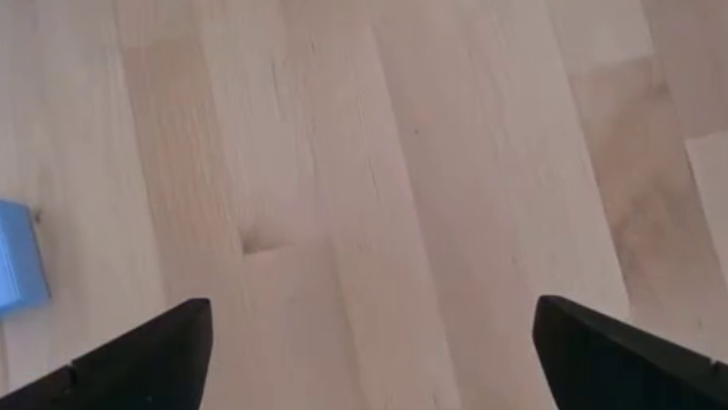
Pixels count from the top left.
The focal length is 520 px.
The distance from the camera to the point at (412, 52) is 29.0 cm.
Going straight from the pale wooden plank table at (430, 186) to the point at (619, 81) covers 11.3 cm.
The distance between the lens and the pale wooden plank table at (430, 186) is 28.0 cm.
Measured point to point, the point at (412, 52) and the point at (459, 249) are 10.9 cm apart.
